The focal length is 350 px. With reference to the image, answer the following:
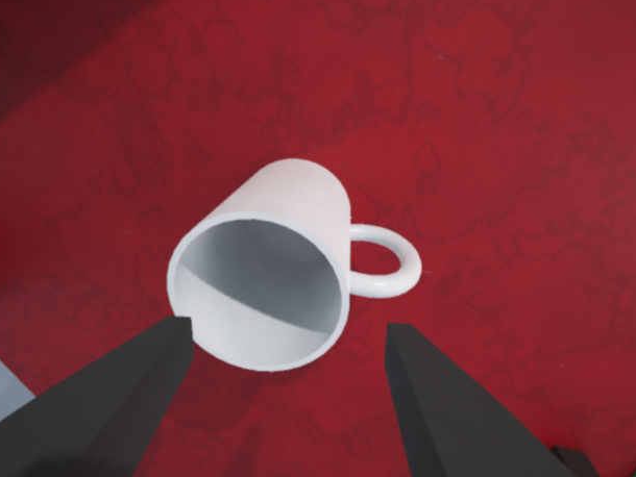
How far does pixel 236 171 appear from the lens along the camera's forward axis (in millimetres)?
236

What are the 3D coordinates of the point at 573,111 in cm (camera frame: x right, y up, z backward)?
(14.9, 7.4, -20.3)

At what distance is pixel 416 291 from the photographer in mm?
260

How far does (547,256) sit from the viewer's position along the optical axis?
0.240m

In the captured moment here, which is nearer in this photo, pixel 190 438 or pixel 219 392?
pixel 219 392

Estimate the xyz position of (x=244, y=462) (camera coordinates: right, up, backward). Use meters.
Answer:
(-0.072, -0.219, -0.353)

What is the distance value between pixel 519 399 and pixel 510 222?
15.6 cm

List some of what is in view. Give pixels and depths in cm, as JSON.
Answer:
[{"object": "mug", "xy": [277, 273], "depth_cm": 23.7}]

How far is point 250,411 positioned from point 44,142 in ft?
0.890

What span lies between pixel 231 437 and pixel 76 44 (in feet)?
1.119

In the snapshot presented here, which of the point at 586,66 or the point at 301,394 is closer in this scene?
the point at 586,66

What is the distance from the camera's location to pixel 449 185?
0.744 ft

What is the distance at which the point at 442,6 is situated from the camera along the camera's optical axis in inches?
7.41

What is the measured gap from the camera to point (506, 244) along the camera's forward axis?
23.9 centimetres

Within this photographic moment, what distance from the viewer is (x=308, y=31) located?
0.652 feet

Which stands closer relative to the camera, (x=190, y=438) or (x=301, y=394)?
(x=301, y=394)

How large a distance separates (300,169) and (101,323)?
227 mm

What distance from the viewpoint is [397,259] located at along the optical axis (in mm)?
251
